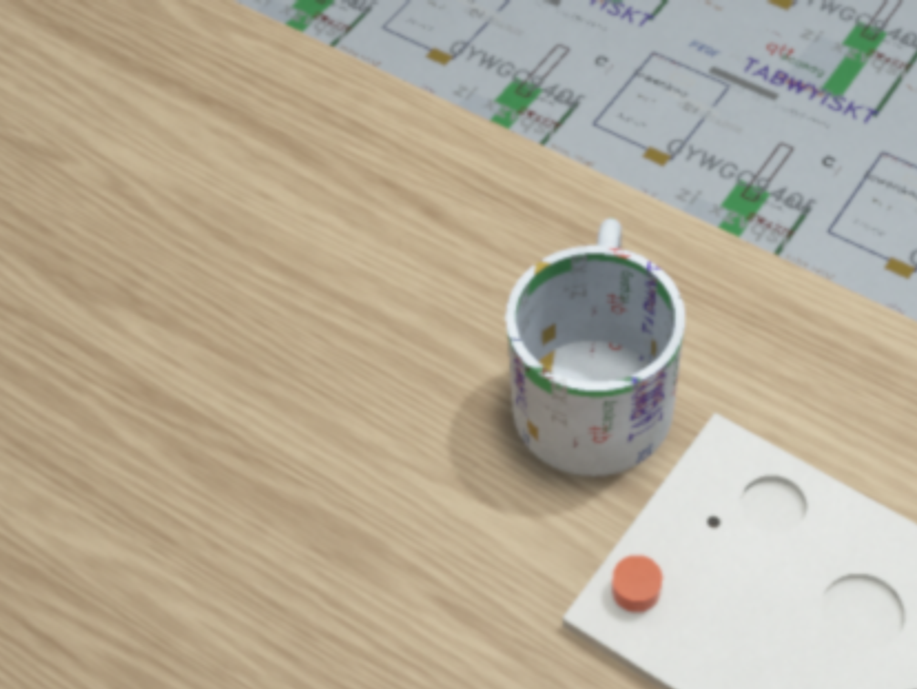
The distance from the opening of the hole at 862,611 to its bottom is 5 mm.
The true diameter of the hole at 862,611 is 35 mm.
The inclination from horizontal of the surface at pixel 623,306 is 90 deg.
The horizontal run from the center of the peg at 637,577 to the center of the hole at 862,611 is 96 mm.
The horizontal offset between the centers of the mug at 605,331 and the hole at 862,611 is 157 mm.
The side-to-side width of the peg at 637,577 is 21 mm.
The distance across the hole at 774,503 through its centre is 29 mm.
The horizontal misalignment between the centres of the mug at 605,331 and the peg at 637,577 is 100 mm.
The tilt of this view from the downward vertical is 35 deg.
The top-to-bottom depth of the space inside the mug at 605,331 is 67 mm.
